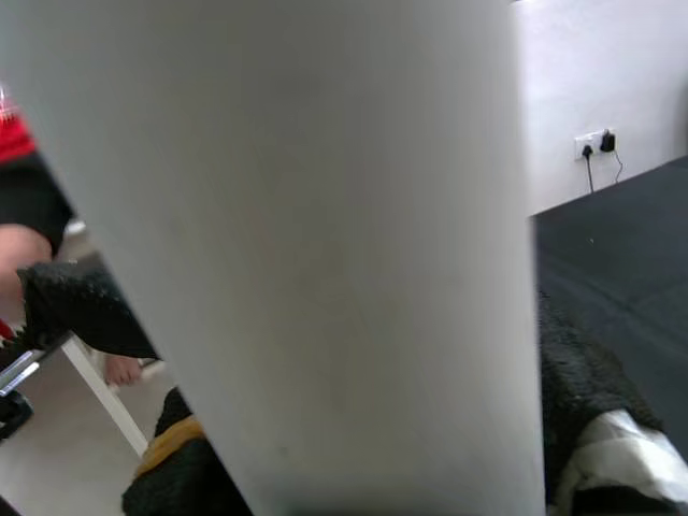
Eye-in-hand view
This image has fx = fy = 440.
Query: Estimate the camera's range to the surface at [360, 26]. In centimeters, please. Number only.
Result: 4.3
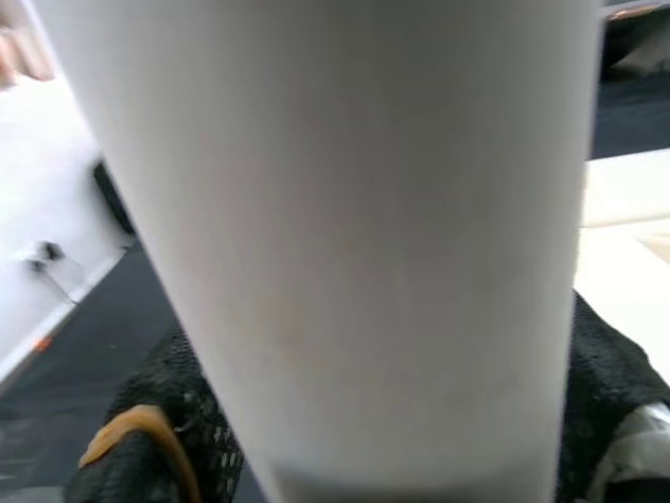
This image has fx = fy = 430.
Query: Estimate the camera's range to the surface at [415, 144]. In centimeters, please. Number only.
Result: 4.3
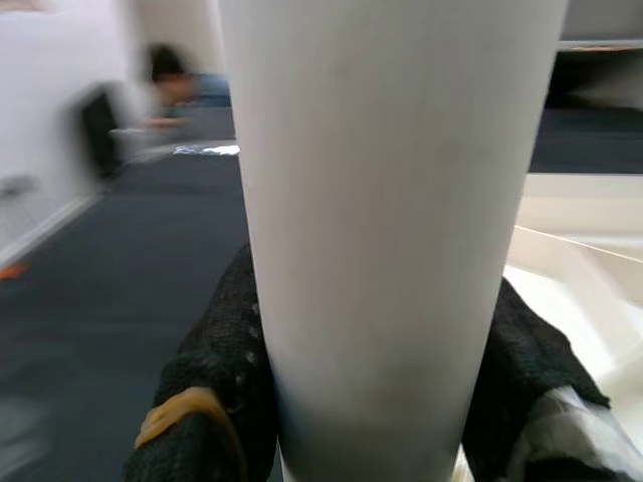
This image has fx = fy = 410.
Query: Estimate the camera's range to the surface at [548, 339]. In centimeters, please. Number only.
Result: 6.1
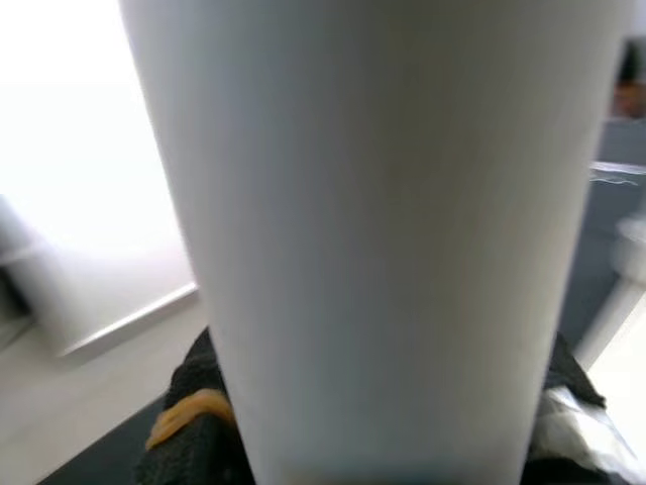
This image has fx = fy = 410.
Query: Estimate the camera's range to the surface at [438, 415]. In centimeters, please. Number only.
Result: 5.8
